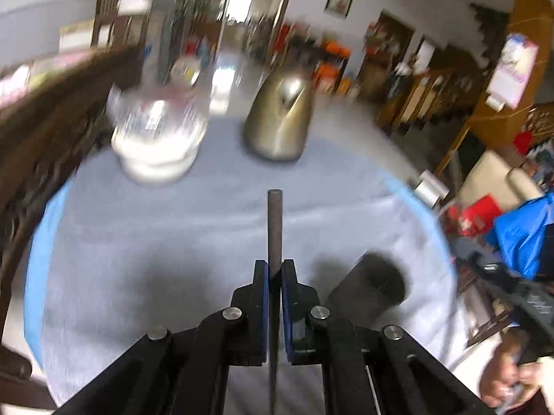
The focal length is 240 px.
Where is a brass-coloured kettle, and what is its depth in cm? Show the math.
Pixel: (276, 127)
Edges: (251, 106), (310, 121)
Span in pixels = √((310 − 251)² + (121 − 106)²) = 61 px
Physical span ≈ 13.2 cm
Depth = focal length × physical span ÷ span in pixels = 240 × 13.2 ÷ 61 = 51.9 cm
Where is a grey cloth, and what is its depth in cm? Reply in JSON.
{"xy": [142, 258], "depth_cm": 29.5}
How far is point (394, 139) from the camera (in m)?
2.729
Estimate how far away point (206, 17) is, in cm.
308.8
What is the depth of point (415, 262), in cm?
41.8
